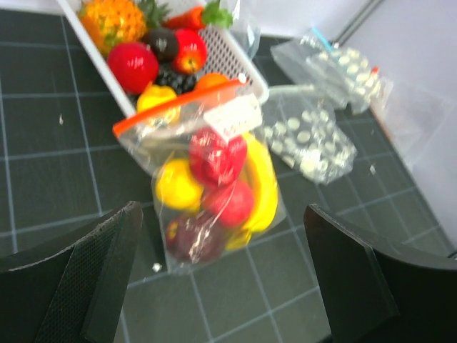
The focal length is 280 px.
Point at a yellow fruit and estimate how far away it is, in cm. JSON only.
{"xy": [178, 191], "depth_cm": 37.6}
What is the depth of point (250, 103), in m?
0.46
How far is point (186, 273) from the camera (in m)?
0.42
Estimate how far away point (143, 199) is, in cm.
43.8
